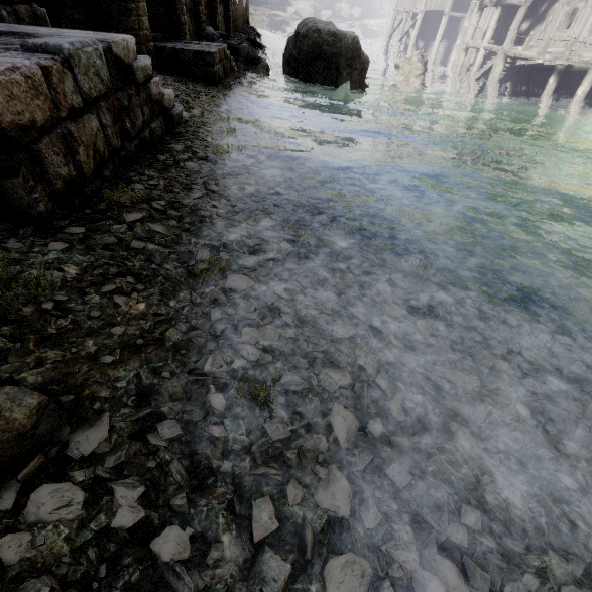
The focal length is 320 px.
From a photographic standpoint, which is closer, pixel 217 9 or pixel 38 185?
pixel 38 185

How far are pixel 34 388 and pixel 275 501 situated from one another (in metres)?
1.57

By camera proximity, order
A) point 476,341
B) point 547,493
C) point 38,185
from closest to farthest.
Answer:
point 547,493
point 38,185
point 476,341

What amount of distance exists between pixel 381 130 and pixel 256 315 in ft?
39.7

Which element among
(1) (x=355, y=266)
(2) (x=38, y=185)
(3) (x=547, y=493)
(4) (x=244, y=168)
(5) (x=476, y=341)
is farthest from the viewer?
(4) (x=244, y=168)

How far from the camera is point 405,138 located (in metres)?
11.9

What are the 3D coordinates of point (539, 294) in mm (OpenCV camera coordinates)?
(3399, -6, 4595)

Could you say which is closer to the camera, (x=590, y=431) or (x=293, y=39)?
(x=590, y=431)

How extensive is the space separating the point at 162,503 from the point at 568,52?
23690 mm

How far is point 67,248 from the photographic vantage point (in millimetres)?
2961

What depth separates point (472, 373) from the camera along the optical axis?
3038 millimetres

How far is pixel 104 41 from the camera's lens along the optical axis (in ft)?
14.0

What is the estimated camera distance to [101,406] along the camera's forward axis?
1886 mm

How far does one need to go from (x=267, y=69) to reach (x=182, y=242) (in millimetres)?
21324

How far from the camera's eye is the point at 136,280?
285 centimetres

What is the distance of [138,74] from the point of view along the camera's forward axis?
5027 millimetres

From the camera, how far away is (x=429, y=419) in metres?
2.49

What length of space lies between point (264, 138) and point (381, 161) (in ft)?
10.8

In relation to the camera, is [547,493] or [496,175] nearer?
[547,493]

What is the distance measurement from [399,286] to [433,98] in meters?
22.2

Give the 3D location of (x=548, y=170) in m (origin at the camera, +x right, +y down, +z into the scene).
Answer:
(7.79, -3.85, 10.29)

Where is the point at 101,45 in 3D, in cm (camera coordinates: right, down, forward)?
(-240, -307, 402)

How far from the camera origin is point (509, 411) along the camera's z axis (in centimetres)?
256
